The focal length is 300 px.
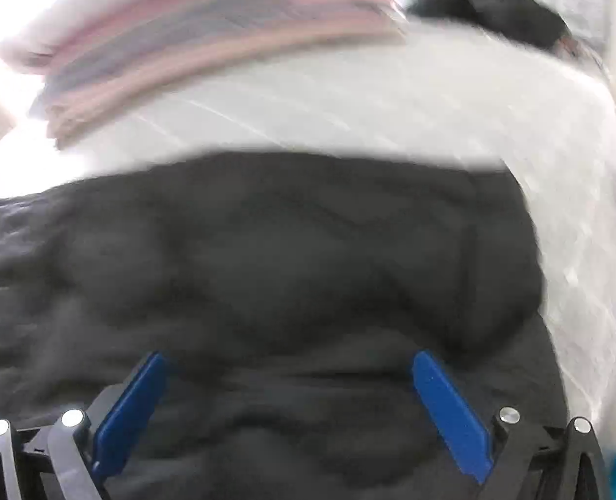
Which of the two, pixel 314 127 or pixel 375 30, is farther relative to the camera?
pixel 375 30

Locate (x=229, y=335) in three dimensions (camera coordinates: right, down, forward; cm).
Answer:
(-4.2, 4.5, 15.3)

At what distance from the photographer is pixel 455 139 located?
30.5 cm

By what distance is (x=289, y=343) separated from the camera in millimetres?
152

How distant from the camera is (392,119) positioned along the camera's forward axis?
34.0 cm

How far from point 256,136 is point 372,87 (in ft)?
0.647

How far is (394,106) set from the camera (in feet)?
1.187

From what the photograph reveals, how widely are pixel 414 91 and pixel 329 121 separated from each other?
0.157 metres

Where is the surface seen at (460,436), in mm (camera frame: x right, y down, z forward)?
(44, 51, 65)

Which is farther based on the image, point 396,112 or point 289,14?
point 289,14

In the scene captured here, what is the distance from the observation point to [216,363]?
0.148 metres

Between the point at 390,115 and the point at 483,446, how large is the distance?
37.1 centimetres

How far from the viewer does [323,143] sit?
0.328 meters

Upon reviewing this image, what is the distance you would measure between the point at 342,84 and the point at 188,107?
269mm

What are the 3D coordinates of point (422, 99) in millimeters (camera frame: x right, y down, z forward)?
(164, -215, 370)

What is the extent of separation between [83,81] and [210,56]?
0.310m

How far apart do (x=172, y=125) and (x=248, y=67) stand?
23.7cm

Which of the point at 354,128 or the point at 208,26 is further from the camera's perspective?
the point at 208,26

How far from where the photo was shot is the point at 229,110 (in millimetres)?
424

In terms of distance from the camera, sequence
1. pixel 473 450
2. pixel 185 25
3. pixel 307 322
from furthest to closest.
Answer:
pixel 185 25, pixel 307 322, pixel 473 450

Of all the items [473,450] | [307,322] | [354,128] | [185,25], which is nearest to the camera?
[473,450]

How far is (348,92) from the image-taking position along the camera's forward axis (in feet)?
1.319

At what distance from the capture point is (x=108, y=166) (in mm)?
408
